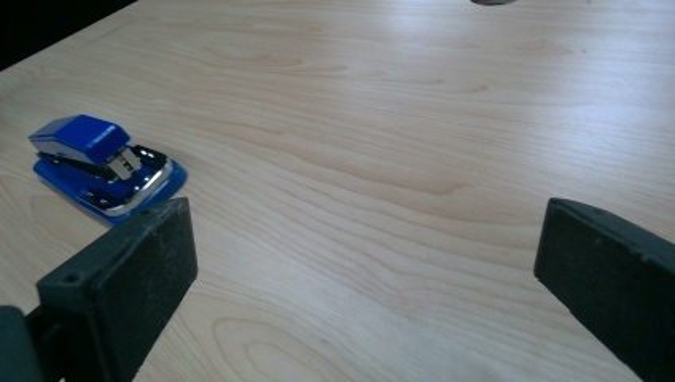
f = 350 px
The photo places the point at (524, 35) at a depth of 11 inches.
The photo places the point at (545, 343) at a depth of 5 inches.
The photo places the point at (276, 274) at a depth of 7 inches.
